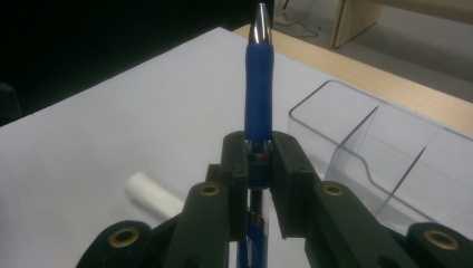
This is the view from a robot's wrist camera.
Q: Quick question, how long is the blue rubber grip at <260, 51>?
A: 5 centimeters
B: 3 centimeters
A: B: 3 centimeters
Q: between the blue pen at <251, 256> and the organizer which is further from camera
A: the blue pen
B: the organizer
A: B: the organizer
